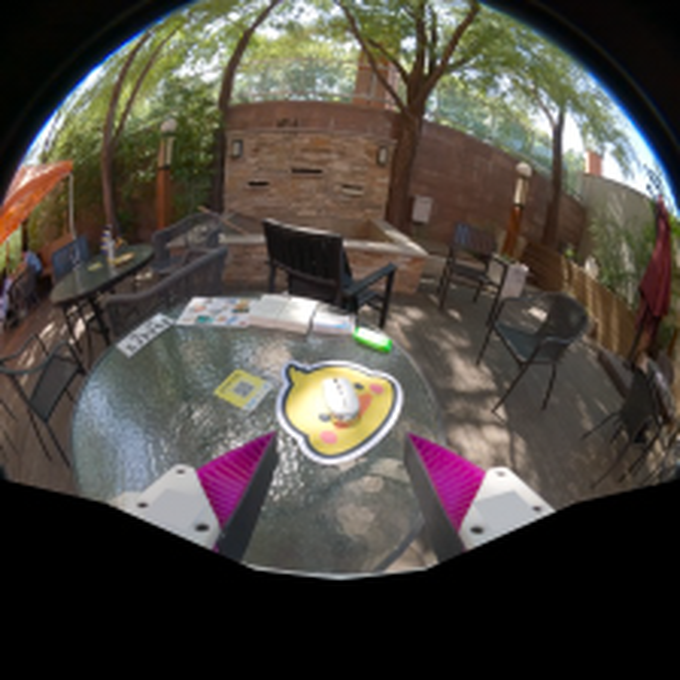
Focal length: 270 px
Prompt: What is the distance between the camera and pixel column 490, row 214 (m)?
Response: approximately 4.02 m

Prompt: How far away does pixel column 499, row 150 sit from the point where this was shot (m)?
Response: approximately 3.21 m

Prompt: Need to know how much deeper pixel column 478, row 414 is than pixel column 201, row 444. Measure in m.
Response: approximately 1.07 m

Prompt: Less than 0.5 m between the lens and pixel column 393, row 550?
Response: yes

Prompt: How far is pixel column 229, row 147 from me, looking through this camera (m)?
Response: approximately 2.95 m

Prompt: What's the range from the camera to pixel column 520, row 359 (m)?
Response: approximately 1.24 m

